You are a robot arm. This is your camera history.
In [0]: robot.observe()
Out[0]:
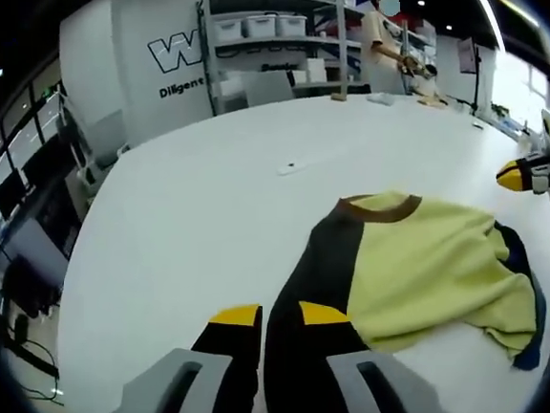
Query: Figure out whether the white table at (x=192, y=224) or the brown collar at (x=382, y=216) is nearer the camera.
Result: the brown collar
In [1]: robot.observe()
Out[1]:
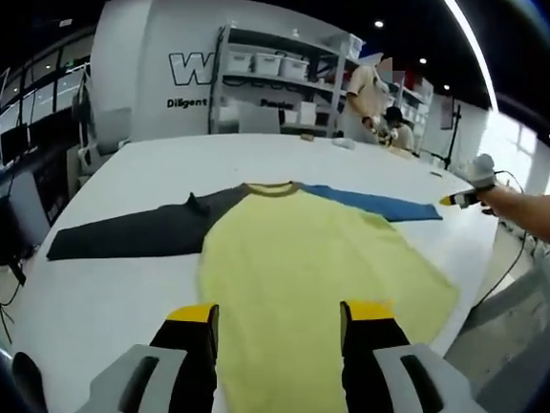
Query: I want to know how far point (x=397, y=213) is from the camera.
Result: 0.427 meters
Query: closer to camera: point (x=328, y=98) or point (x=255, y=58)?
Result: point (x=255, y=58)
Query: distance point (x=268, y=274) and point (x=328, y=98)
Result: 3.306 meters
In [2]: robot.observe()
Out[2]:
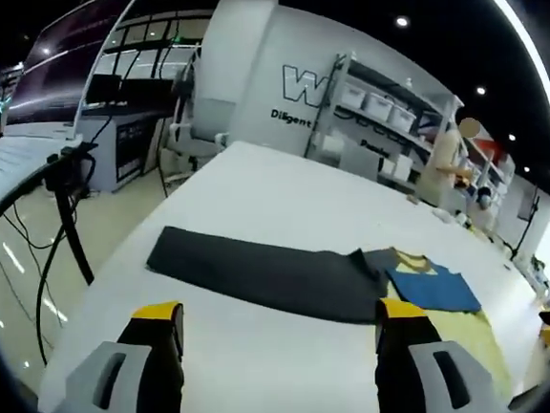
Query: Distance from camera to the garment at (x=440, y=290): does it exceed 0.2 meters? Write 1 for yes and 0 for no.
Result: 1
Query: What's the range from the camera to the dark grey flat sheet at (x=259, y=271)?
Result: 0.245 meters
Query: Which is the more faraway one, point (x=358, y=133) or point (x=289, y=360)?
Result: point (x=358, y=133)
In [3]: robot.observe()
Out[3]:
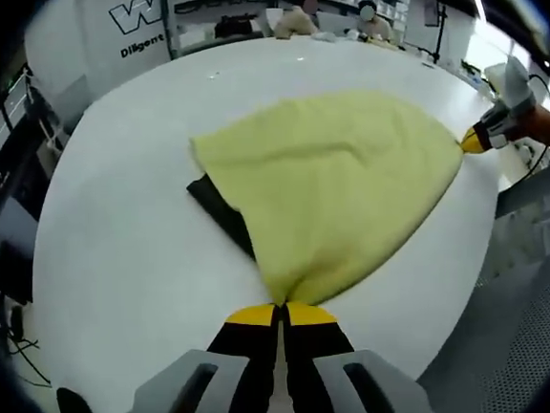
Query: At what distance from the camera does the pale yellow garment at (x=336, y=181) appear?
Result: 0.176 meters
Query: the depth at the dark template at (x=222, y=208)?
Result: 0.165 meters
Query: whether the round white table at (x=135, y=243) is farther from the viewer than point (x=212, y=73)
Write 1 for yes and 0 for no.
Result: 0
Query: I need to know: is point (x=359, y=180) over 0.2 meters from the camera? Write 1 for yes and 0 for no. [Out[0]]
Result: 1
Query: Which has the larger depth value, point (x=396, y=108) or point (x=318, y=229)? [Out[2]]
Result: point (x=396, y=108)
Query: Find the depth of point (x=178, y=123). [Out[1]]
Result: 2.222 meters
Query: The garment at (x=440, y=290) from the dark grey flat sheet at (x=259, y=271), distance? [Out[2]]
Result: 0.364 meters
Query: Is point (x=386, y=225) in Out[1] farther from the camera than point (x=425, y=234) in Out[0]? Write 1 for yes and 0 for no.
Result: 1
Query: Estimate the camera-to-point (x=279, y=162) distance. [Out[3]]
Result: 0.192 meters
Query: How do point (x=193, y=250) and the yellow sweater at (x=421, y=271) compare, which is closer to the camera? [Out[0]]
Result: the yellow sweater at (x=421, y=271)
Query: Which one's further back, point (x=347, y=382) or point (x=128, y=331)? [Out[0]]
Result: point (x=128, y=331)
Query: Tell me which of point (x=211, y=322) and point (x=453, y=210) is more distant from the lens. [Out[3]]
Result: point (x=453, y=210)
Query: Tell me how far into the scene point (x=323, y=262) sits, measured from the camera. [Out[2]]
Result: 0.294 meters
